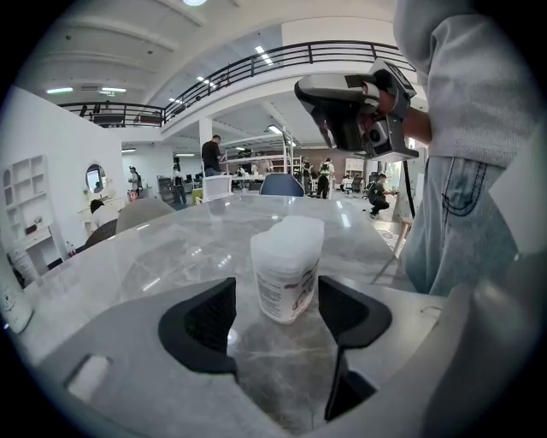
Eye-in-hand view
Let me know the depth of the cotton swab container at (286, 267). I need it in cm.
approx. 8 centimeters
Looking at this photo, is the point at (302, 148) farther from the camera than the point at (179, 247)? (Y/N)
Y
Depth estimate for the point at (388, 224), please. I need it in cm.
approx. 205 centimeters
